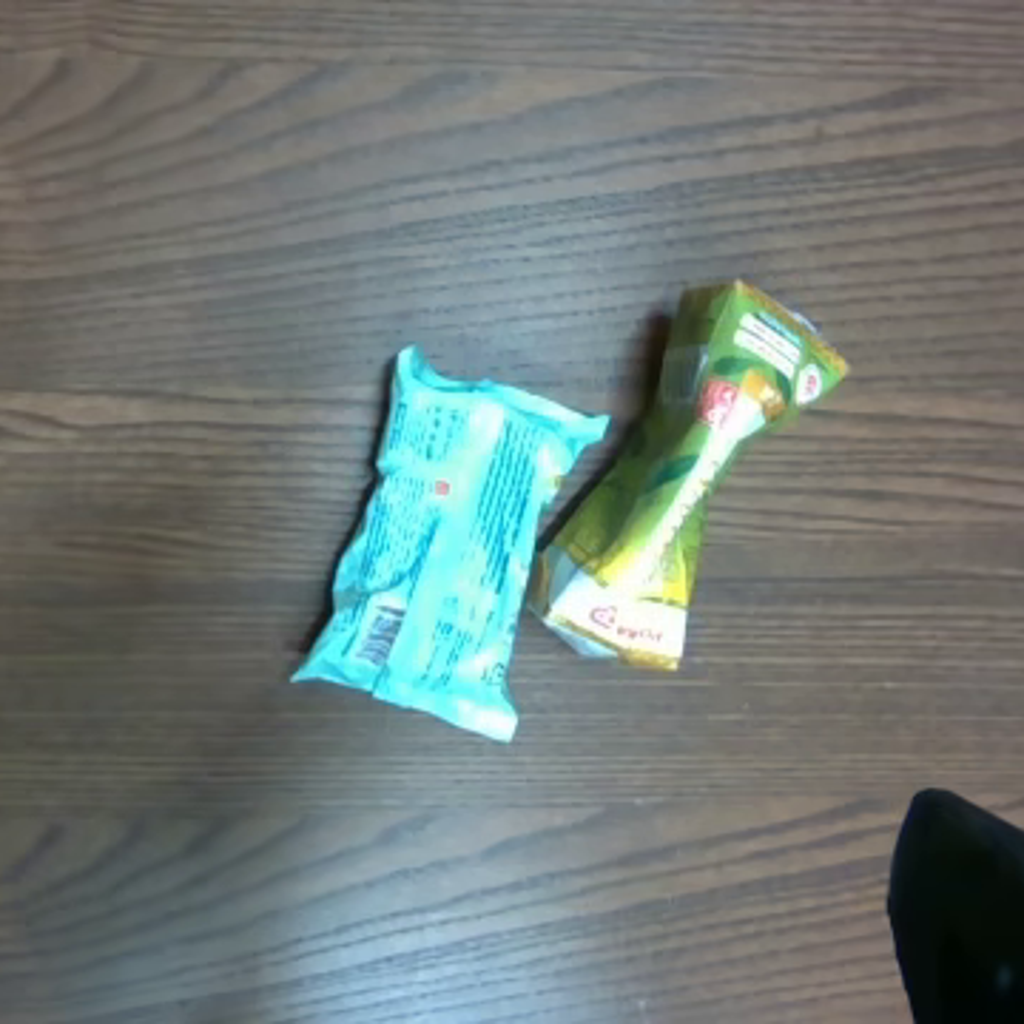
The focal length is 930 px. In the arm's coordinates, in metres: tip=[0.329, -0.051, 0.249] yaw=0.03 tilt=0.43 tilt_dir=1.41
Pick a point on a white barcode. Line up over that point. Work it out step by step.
White barcode: pixel (385, 624)
Spot straight below the gripper: (330, 586)
Gap right in the image ≈ 0.019 m
Gap up in the image ≈ -0.013 m
Image right, in the arm's axes = (cos(yaw), sin(yaw)) = (cos(0.03), sin(0.03)) = (1.000, 0.030)
Image up, in the arm's axes = (-sin(yaw), cos(yaw)) = (-0.030, 1.000)
Move = gap right * image right + gap up * image up = 0.019 * (1.000, 0.030) + (-0.013) * (-0.030, 1.000) = (0.019, -0.012) m
New position = tip + move = (0.329, -0.051) + (0.019, -0.012) = (0.348, -0.063) m
Length of the move = sqrt(0.019^2 + (-0.012)^2) = 0.022 m
Already lined up (within 0.02 m)? 0.022 >= 0.02, so no
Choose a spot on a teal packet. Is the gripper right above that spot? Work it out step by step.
Teal packet: pixel (482, 450)
Spot straight below the gripper: (330, 586)
Gap right in the image ≈ 0.053 m
Gap up in the image ≈ 0.049 m
Image right, in the arm's axes = (cos(yaw), sin(yaw)) = (cos(0.03), sin(0.03)) = (1.000, 0.030)
Image up, in the arm's axes = (-sin(yaw), cos(yaw)) = (-0.030, 1.000)
Move = gap right * image right + gap up * image up = 0.053 * (1.000, 0.030) + 0.049 * (-0.030, 1.000) = (0.052, 0.051) m
New position = tip + move = (0.329, -0.051) + (0.052, 0.051) = (0.381, 0.000) m
Length of the move = sqrt(0.052^2 + 0.051^2) = 0.073 m
Lined up (within 0.02 m)? 0.073 >= 0.02, so no
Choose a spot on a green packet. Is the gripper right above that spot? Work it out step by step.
Green packet: pixel (752, 368)
Spot straight below the gripper: (330, 586)
Gap right in the image ≈ 0.132 m
Gap up in the image ≈ 0.075 m
Image right, in the arm's axes = (cos(yaw), sin(yaw)) = (cos(0.03), sin(0.03)) = (1.000, 0.030)
Image up, in the arm's axes = (-sin(yaw), cos(yaw)) = (-0.030, 1.000)
Move = gap right * image right + gap up * image up = 0.132 * (1.000, 0.030) + 0.075 * (-0.030, 1.000) = (0.130, 0.079) m
New position = tip + move = (0.329, -0.051) + (0.130, 0.079) = (0.459, 0.028) m
Length of the move = sqrt(0.130^2 + 0.079^2) = 0.152 m
Lined up (within 0.02 m)? 0.152 >= 0.02, so no
